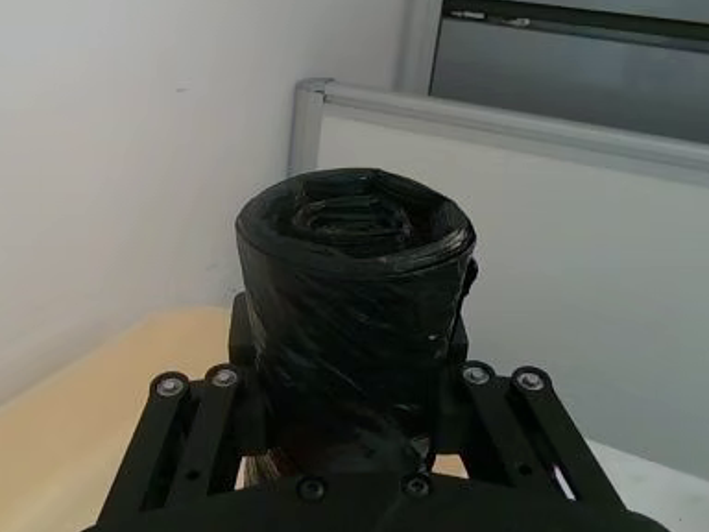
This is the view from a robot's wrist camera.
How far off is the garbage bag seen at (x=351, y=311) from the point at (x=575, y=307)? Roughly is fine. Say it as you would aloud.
Sixty-three centimetres
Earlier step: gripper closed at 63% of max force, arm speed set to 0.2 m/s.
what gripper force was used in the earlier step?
The gripper closed at 63% of max force.
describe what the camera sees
A black gripper is holding an upright roll of shiny black plastic, with a pale wall, a grey-framed white panel and a tan surface behind it.
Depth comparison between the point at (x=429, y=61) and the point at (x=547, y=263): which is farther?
The point at (x=429, y=61)
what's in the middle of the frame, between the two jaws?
It's a roll of black plastic, likely garbage bags.
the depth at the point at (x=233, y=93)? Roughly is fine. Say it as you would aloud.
Sixty-six centimetres
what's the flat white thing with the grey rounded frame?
It's a white panel, possibly a partition or whiteboard.
